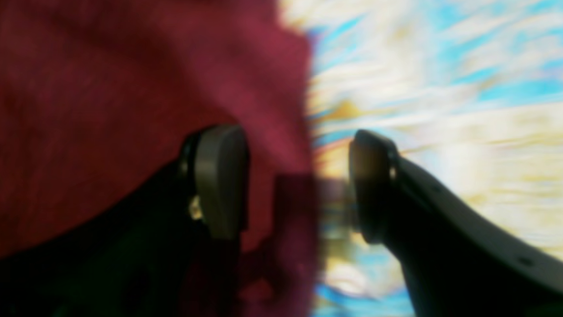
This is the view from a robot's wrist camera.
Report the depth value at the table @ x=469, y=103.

5.2 inches.

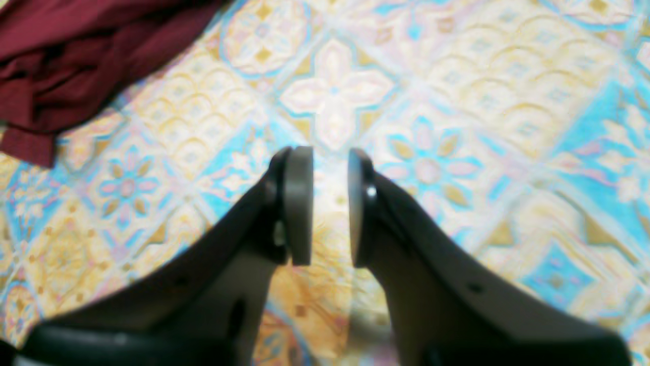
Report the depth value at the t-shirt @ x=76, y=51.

9.6 inches.

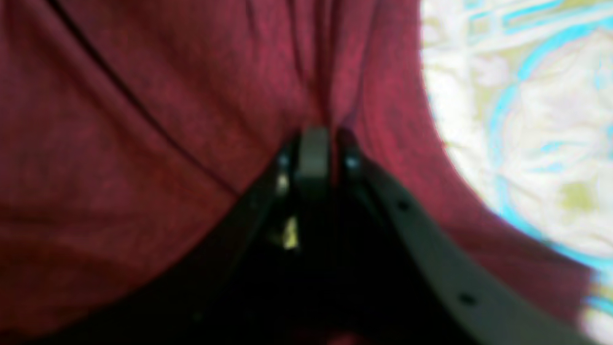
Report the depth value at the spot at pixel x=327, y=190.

3.7 inches.

